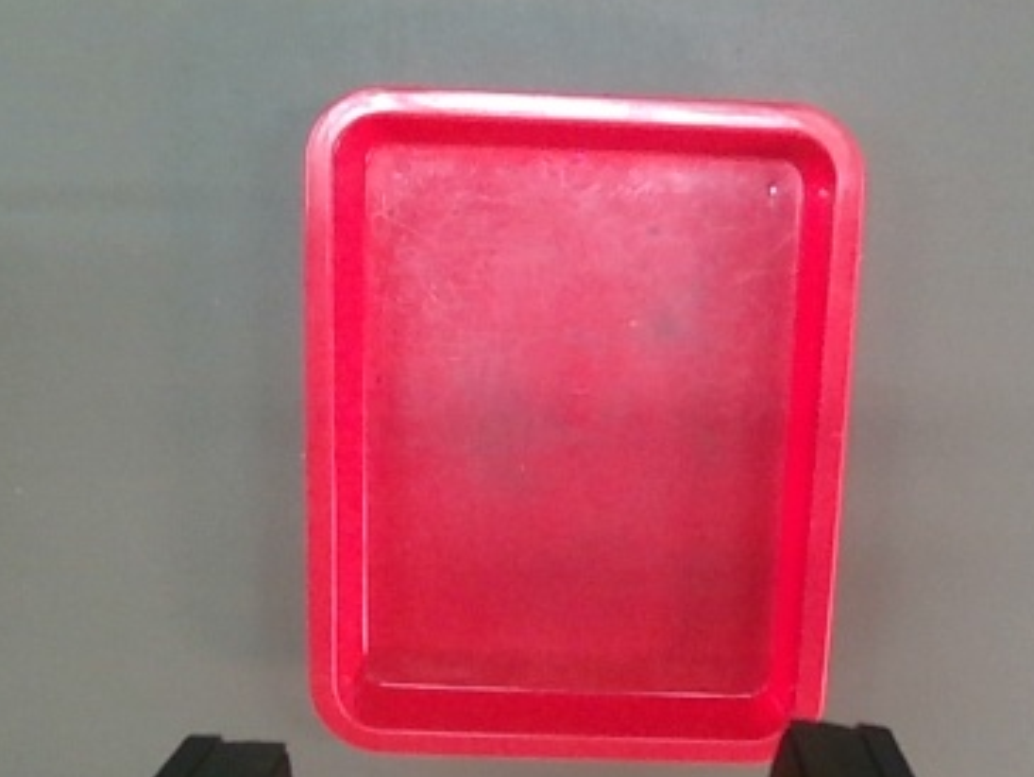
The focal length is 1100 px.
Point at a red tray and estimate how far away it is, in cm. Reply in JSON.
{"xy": [579, 302], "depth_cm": 55.6}
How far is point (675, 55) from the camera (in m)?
0.536
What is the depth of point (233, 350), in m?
0.559
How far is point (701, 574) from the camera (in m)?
0.582
